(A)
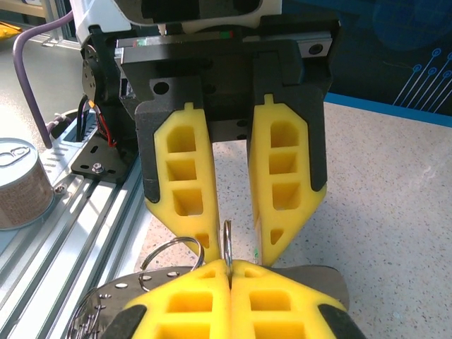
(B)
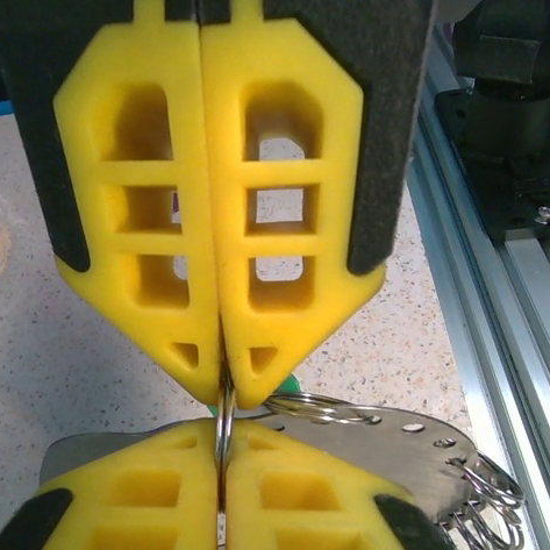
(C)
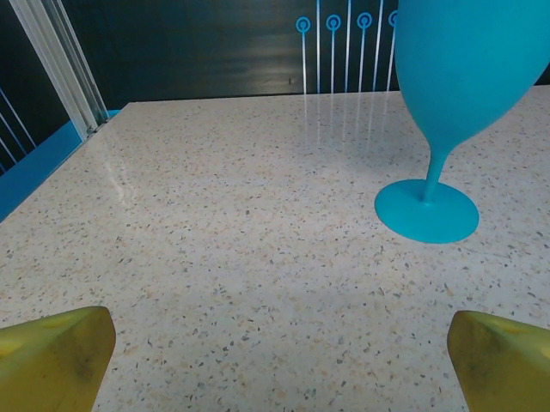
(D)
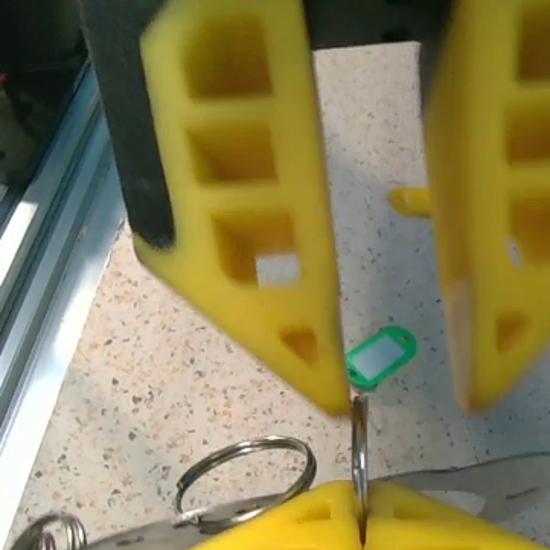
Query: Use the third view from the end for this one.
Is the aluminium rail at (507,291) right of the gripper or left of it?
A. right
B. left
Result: A. right
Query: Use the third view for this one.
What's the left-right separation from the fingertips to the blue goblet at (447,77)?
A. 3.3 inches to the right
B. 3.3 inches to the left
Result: A. 3.3 inches to the right
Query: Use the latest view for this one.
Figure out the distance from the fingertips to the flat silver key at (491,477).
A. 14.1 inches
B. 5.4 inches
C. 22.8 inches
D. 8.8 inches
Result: D. 8.8 inches
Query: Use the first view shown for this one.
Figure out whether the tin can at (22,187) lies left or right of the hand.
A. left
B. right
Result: A. left
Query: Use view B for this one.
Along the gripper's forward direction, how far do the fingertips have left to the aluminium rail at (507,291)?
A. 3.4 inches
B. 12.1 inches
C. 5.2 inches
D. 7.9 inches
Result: D. 7.9 inches
